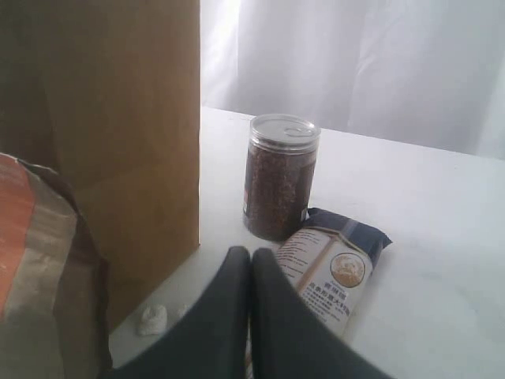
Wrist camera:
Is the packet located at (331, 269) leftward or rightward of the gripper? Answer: Right.
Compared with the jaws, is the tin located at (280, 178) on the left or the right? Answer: Right.
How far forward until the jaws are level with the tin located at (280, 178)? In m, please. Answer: 0.266 m.
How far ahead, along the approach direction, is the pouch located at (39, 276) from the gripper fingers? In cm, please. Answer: 6.6 cm.
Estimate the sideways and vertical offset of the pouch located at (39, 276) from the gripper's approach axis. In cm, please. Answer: Left 10.5 cm, then down 4.6 cm.
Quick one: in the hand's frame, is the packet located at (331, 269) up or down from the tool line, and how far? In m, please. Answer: Down 0.132 m.
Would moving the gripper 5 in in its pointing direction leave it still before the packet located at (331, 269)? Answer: Yes.
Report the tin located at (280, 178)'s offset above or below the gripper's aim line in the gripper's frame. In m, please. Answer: Down 0.071 m.
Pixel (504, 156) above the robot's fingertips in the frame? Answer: Yes.
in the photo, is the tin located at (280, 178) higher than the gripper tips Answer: Yes.
